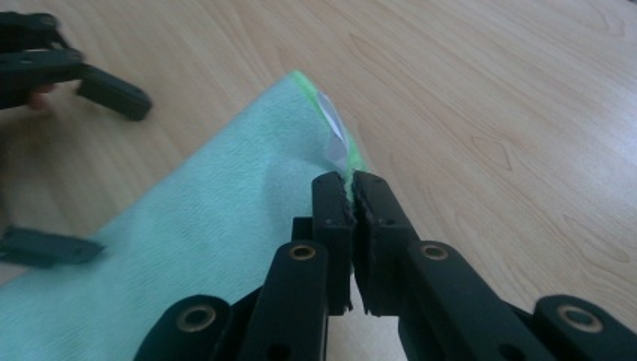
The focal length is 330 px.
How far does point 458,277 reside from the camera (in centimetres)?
6.3

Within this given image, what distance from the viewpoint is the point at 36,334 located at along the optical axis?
0.160 metres

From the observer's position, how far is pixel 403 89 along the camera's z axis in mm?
234

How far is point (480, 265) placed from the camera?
176 mm

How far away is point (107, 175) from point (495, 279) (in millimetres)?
235

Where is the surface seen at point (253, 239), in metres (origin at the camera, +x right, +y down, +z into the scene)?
(-0.036, 0.033, 0.182)

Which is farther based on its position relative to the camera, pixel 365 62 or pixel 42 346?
pixel 365 62

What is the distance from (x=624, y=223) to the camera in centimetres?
18.7

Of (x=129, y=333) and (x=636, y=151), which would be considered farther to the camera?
(x=636, y=151)

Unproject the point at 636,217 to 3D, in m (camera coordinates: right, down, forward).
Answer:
(0.185, 0.022, 0.188)

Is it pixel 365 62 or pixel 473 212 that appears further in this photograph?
pixel 365 62

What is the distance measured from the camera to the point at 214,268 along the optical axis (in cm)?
17.6

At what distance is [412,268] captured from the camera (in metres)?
0.069

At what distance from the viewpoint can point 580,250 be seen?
0.179 metres

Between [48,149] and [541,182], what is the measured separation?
0.315m

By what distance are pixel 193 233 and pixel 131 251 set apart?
3.4 cm

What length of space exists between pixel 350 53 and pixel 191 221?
0.169 metres
